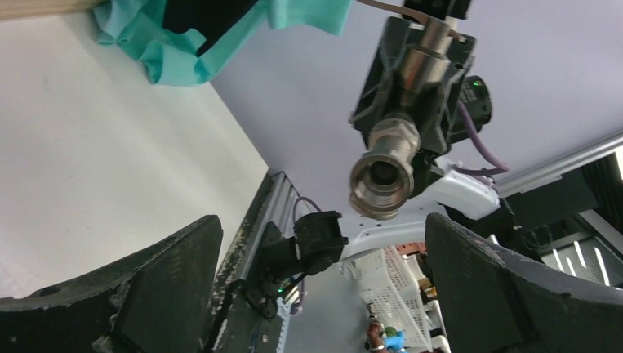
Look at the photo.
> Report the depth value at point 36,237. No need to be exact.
32 cm
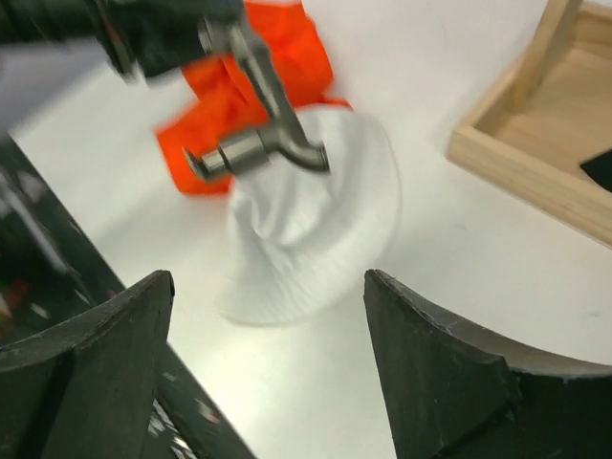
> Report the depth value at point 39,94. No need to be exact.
68 cm
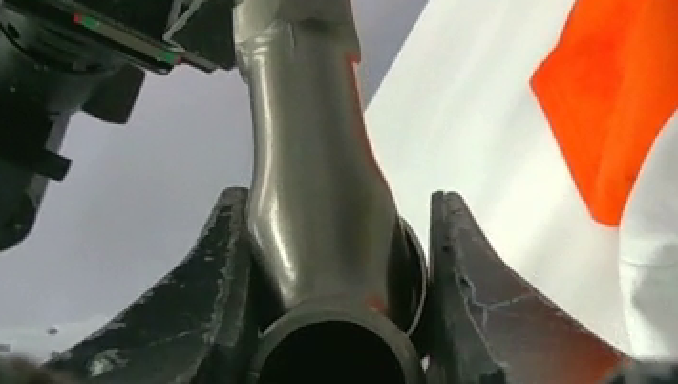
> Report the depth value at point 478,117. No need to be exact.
53 cm
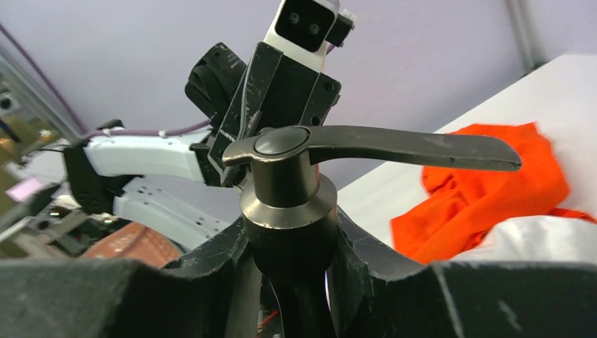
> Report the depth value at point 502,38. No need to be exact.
73 cm
